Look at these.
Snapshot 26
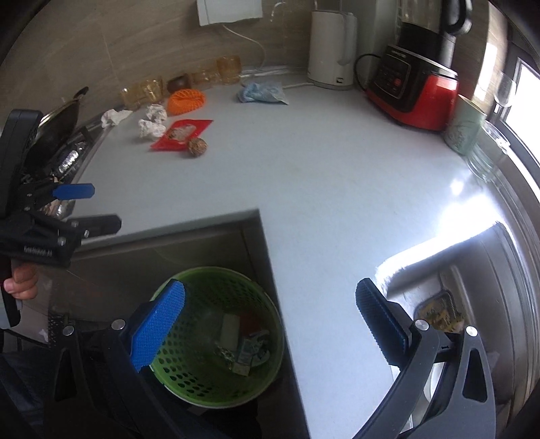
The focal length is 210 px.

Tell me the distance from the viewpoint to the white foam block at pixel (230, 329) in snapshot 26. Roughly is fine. 19 inches.
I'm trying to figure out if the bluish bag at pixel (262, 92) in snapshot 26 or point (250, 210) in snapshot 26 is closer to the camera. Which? Point (250, 210) in snapshot 26.
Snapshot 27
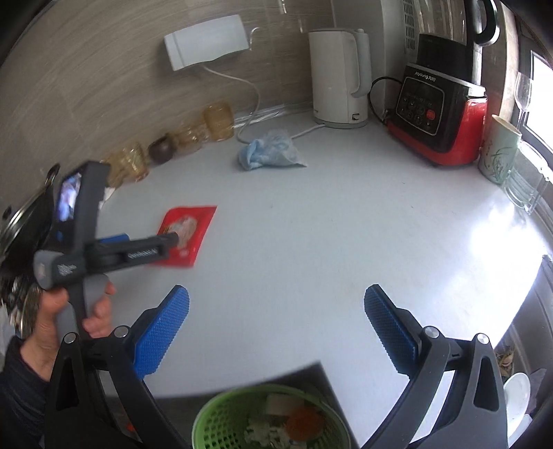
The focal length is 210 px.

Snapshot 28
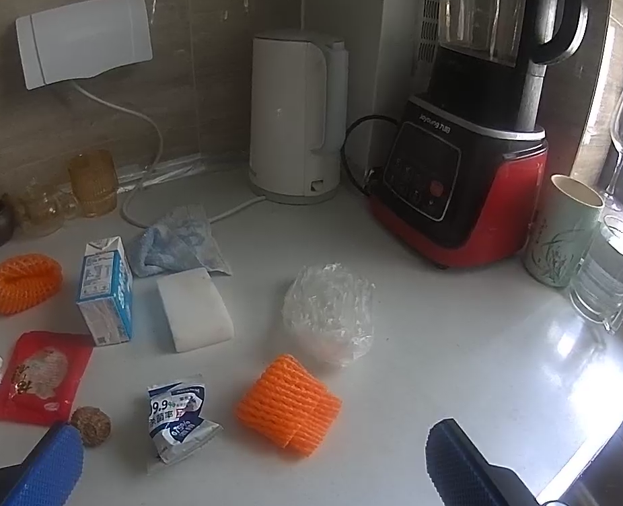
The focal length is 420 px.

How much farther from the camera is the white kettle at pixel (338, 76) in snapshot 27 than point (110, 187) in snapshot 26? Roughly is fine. 2 inches.
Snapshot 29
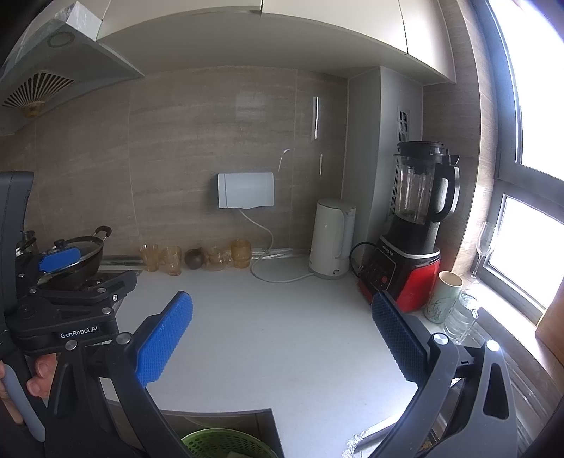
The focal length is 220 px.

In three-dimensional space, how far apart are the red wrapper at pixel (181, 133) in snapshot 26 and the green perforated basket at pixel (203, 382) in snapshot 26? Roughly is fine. 21 inches.
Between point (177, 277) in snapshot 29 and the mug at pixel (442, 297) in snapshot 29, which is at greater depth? Point (177, 277) in snapshot 29.
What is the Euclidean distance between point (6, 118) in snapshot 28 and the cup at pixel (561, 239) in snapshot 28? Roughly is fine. 31 inches.
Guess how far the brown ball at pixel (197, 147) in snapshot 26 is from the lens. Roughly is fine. 12 inches.
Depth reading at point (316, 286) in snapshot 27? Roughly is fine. 9 inches.
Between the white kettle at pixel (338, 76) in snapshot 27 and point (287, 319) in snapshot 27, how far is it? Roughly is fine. 18 inches.
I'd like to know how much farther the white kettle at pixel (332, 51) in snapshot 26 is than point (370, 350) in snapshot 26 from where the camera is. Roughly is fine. 10 inches.
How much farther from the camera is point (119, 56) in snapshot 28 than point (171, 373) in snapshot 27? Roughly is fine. 12 inches.
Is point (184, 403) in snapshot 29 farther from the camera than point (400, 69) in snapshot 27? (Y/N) N.
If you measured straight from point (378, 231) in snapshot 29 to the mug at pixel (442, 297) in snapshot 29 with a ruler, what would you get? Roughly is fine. 12 inches.
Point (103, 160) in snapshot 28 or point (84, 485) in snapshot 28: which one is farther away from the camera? Point (103, 160) in snapshot 28.
